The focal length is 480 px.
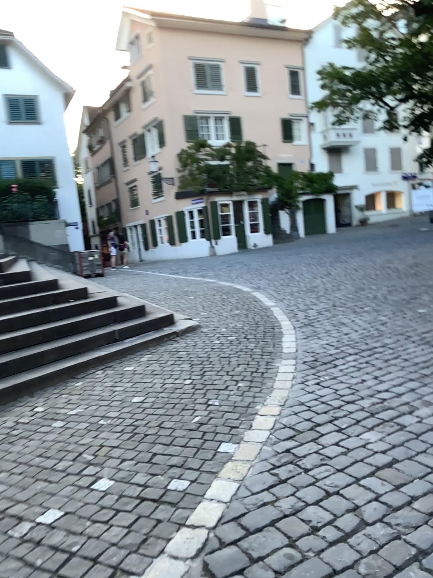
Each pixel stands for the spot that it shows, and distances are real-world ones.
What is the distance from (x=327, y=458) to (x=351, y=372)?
1.45 meters

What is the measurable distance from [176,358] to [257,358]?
841mm

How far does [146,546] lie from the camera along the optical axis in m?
2.07

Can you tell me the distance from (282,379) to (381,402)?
3.16 ft

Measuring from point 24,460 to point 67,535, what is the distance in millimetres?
936

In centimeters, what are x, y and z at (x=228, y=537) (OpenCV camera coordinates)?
(5, 111, 209)

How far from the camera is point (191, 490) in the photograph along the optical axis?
2.50m

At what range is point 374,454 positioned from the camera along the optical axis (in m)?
2.61

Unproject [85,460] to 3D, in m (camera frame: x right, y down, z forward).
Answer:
(-0.79, 1.08, 2.90)

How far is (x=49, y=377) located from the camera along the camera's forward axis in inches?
181

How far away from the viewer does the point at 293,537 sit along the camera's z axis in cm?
203

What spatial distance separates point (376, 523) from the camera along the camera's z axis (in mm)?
2037

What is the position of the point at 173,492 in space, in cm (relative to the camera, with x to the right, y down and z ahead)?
(-22, 109, 248)

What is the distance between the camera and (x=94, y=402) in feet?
12.7

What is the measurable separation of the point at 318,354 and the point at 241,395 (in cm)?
116

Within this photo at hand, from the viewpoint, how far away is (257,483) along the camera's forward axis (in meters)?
2.50

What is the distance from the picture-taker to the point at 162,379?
14.1 feet
